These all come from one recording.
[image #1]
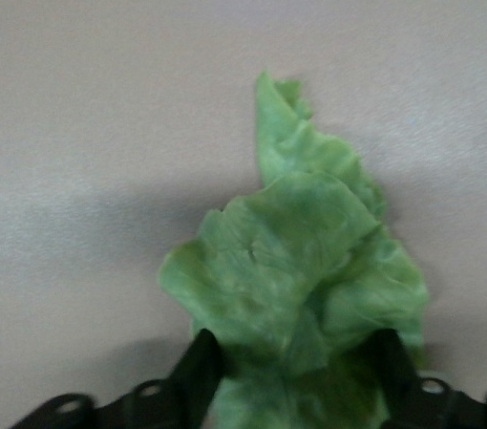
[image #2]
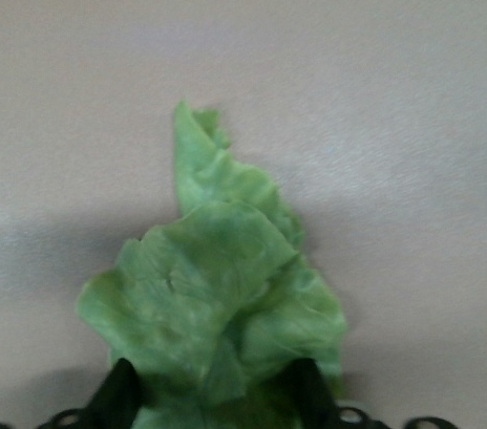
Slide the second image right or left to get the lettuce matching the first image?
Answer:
right
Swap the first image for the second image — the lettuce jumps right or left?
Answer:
left
